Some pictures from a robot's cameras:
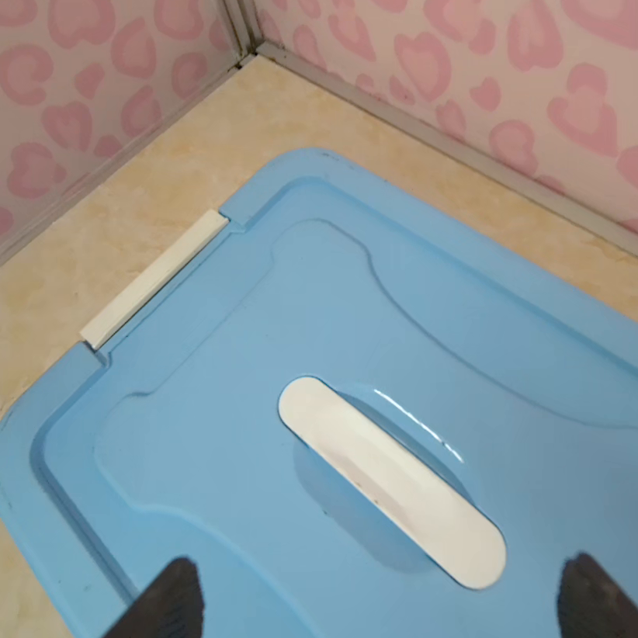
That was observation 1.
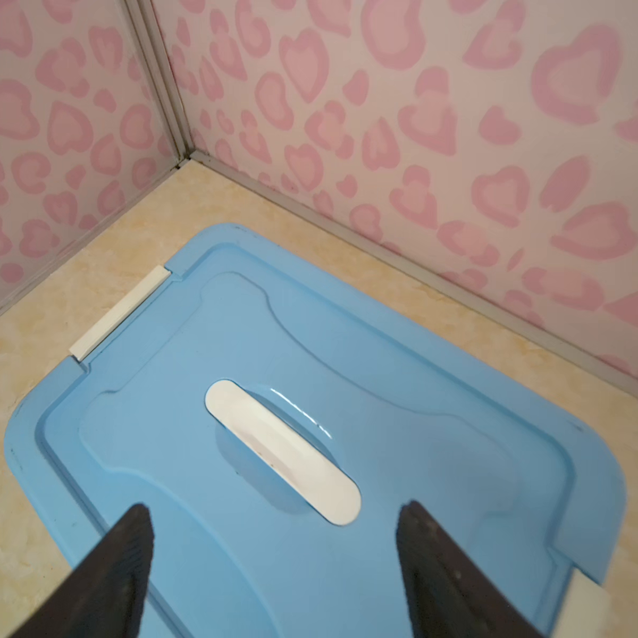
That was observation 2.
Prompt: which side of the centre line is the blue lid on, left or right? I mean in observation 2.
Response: right

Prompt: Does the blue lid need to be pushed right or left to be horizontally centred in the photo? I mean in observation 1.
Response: left

